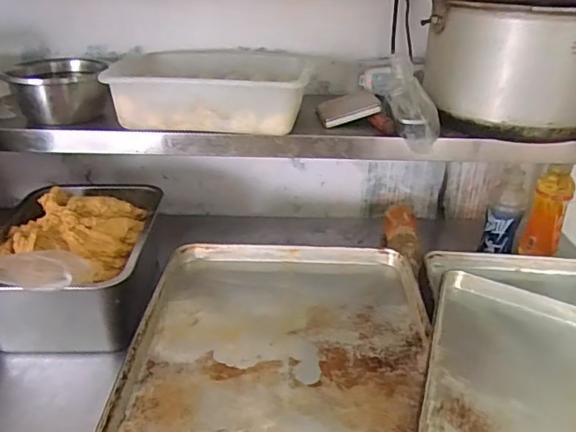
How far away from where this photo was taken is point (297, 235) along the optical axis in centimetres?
118.4

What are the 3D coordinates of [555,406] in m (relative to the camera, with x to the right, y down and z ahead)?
(0.311, 0.221, 0.607)

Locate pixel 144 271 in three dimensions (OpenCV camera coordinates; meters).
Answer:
(-0.290, 0.112, 1.035)

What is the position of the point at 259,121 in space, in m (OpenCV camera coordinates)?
(-0.048, -0.156, 0.851)

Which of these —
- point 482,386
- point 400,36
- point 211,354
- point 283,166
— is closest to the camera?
point 482,386

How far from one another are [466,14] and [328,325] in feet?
1.718

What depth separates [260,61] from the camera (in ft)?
3.440

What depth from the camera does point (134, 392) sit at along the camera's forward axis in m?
0.641

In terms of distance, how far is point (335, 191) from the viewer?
125.9cm

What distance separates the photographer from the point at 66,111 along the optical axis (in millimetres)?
946

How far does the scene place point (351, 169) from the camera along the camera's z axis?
4.085 feet

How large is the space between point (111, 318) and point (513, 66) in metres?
0.740

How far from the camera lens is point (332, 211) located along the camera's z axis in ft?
4.200

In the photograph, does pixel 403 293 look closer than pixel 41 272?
No

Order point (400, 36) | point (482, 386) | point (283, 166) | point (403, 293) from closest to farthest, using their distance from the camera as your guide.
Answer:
1. point (482, 386)
2. point (403, 293)
3. point (400, 36)
4. point (283, 166)

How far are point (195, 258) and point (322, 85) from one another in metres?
0.508

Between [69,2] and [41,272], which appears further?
[69,2]

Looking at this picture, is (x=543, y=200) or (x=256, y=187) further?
(x=256, y=187)

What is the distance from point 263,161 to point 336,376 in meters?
0.679

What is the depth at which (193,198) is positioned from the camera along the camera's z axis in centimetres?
126.7

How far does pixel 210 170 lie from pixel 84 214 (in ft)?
1.398

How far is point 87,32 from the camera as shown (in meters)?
1.127

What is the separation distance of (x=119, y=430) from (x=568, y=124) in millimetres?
764
